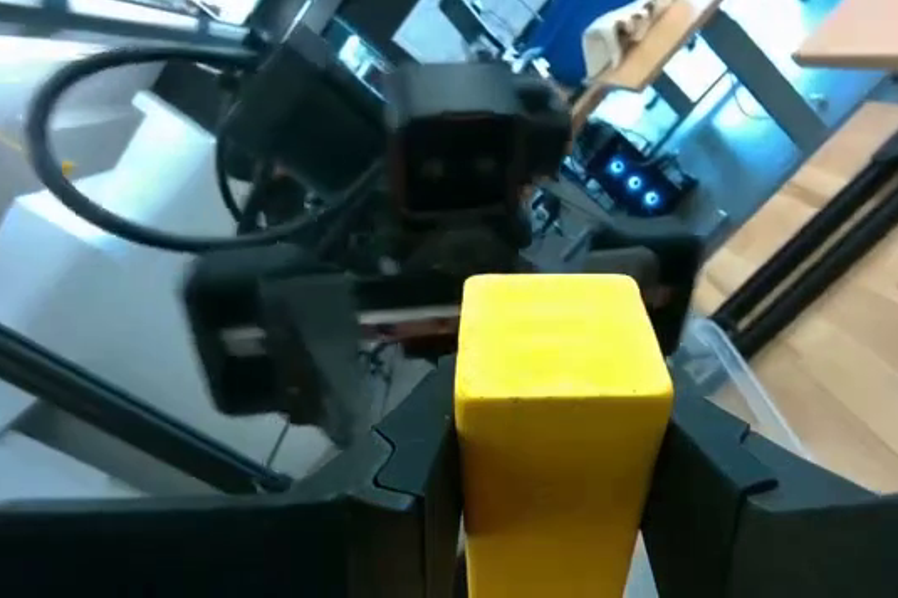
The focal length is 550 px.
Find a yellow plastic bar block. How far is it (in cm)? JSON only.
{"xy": [563, 403], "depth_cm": 7.6}
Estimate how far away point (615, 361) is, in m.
0.081
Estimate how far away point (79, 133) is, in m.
2.969
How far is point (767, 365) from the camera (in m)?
0.544
